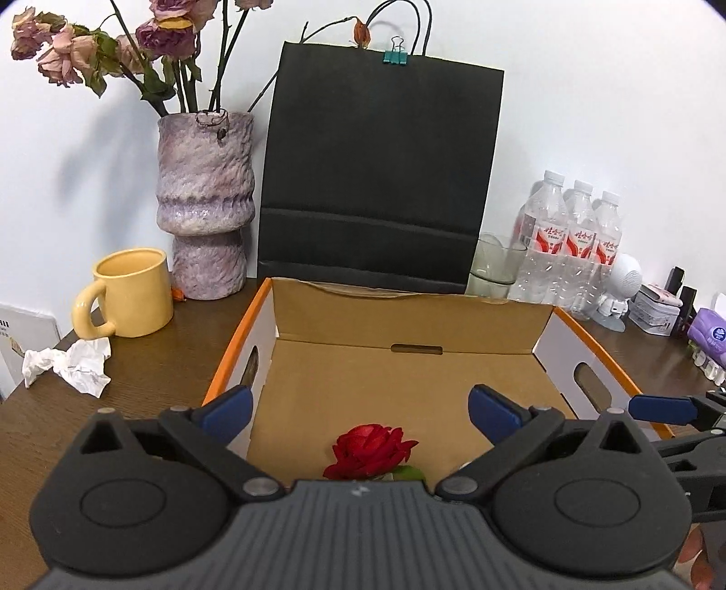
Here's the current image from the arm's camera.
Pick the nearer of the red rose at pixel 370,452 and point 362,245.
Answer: the red rose at pixel 370,452
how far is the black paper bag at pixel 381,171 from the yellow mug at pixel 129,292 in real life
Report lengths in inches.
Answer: about 12.0 inches
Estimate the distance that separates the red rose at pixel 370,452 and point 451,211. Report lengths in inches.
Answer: about 10.9 inches
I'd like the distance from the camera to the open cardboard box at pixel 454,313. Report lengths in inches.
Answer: about 13.8 inches
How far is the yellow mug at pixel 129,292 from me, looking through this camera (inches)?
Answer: about 11.8 inches
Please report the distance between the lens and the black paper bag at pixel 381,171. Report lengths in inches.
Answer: about 13.9 inches
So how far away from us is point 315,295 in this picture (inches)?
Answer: about 13.3 inches
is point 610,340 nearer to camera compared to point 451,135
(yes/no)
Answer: no
